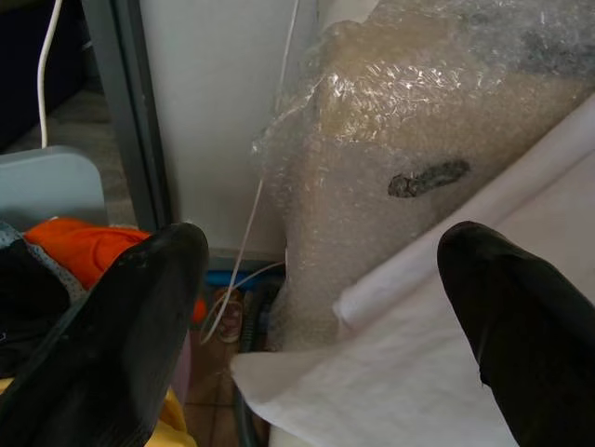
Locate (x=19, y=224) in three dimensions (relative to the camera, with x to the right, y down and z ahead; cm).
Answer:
(-29.2, 0.1, 39.4)

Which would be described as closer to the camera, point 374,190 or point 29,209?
point 374,190

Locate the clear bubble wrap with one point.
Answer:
[418,121]

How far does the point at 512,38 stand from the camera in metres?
0.228

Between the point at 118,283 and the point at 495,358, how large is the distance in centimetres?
7.3

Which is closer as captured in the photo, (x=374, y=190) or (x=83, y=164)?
(x=374, y=190)

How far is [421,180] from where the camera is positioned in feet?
0.876

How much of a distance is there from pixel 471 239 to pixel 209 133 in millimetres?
847

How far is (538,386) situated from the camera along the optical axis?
2.59 inches

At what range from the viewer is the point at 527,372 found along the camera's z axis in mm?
68

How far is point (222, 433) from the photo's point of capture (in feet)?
2.780

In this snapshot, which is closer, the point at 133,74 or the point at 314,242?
the point at 314,242

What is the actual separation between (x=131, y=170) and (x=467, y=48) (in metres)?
0.798

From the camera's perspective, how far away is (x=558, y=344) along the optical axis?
0.199ft

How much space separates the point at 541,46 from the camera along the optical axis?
0.227 m

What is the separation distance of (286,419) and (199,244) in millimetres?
208

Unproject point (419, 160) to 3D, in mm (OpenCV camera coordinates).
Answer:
(82, -43, 260)

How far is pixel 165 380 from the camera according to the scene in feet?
0.253
